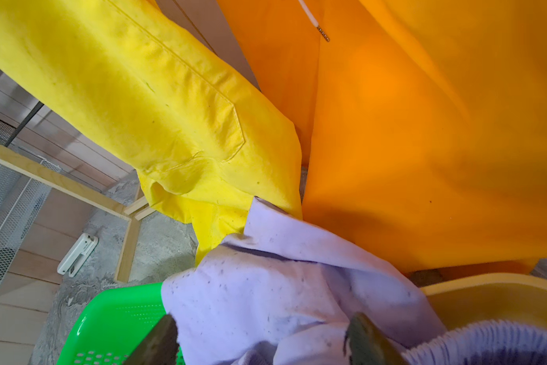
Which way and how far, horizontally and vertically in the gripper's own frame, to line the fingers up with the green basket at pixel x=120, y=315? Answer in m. It's 0.205 m left and 0.241 m down.
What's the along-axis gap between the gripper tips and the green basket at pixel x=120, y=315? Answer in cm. About 18.9 cm along the axis.
